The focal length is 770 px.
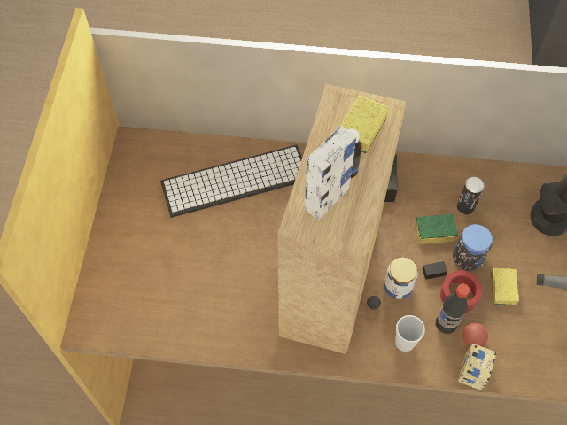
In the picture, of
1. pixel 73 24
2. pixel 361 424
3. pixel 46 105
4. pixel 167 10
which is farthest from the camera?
pixel 167 10

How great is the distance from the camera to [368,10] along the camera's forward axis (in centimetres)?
384.8

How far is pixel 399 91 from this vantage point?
2177 millimetres

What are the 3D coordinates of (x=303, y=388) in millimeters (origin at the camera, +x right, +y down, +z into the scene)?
(75, 661, 2906)

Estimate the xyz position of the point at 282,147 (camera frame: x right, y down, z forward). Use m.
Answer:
(-0.004, -0.202, 2.403)

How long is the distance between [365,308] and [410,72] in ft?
2.162

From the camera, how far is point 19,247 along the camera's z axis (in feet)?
5.708

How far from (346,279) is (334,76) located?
707mm

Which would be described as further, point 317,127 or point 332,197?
point 317,127

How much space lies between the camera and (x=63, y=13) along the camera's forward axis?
3834 mm

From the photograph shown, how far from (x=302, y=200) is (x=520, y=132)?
0.955 m

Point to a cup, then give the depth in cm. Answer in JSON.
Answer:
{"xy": [409, 332], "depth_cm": 208.5}

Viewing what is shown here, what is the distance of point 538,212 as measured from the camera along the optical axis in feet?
7.378

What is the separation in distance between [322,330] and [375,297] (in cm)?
21.9

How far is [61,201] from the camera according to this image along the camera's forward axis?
1.985 metres

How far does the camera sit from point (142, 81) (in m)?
2.263

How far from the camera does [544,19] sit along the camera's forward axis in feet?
11.598

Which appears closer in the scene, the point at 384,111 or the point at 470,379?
the point at 384,111
